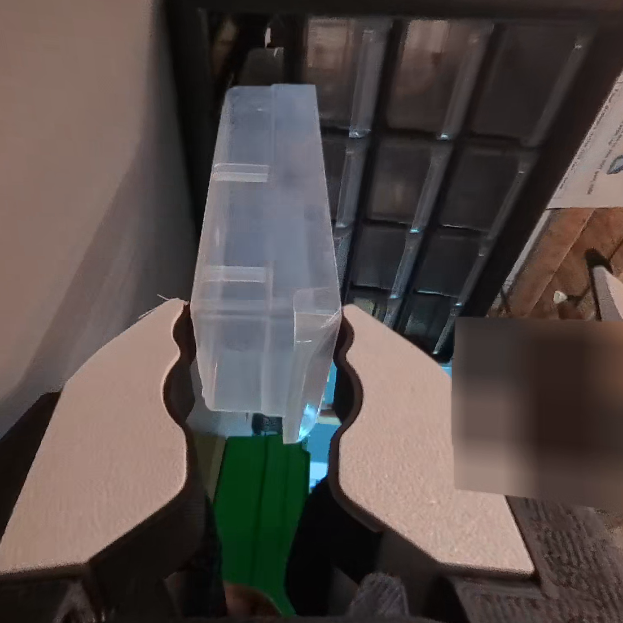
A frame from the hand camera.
> Which has the larger depth value, the spot at pixel (491, 277) or the spot at pixel (1, 446)? Tell me briefly.
The spot at pixel (491, 277), by depth.
> Compare the depth of the spot at pixel (225, 520) and the spot at pixel (61, 188). Which is farther? Tell me briefly.
Probably the spot at pixel (225, 520).
> From the camera's point of view, is the spot at pixel (425, 56) or the spot at pixel (253, 552) farther away? Tell me briefly.
That's the spot at pixel (253, 552).
